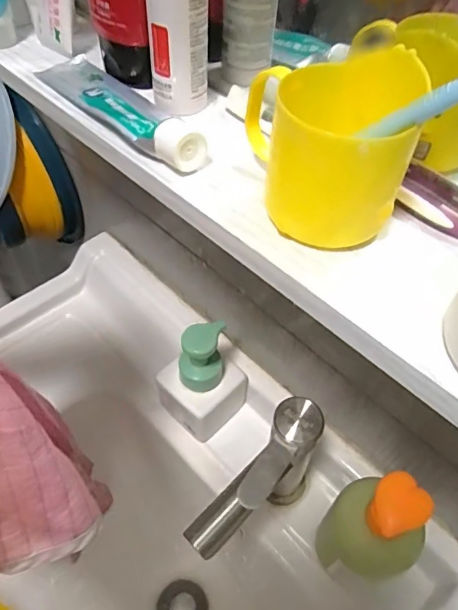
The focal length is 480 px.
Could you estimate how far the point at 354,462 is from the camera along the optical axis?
494 mm

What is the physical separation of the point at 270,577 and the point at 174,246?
40.7 centimetres

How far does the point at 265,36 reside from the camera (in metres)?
0.346

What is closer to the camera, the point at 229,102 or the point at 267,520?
the point at 229,102

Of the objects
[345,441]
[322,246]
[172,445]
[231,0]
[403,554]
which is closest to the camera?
[322,246]

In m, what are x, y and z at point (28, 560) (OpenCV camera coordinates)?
(-0.127, 0.162, 0.307)

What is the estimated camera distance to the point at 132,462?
2.007ft

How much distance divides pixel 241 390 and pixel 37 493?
1.031ft

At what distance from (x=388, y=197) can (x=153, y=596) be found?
0.565 meters

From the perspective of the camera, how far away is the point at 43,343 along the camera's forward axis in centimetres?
64.3

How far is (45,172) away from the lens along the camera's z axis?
0.695 m

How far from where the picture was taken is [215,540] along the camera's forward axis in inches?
15.38

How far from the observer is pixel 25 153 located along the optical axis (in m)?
0.661

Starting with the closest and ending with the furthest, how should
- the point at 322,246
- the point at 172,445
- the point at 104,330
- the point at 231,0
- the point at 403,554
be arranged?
the point at 322,246 → the point at 231,0 → the point at 403,554 → the point at 172,445 → the point at 104,330

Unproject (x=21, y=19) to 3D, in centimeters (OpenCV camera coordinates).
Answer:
(-18.2, -25.1, 42.4)

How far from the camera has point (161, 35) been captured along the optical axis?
0.300 metres

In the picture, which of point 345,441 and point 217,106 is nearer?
point 217,106

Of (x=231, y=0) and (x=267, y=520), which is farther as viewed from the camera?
(x=267, y=520)

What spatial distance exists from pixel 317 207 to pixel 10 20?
0.319m

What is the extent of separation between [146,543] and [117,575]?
0.163 ft

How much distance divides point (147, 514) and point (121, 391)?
0.539ft

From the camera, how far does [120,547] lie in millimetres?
609

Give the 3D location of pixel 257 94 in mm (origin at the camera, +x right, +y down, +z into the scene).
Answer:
(16, -117, 267)
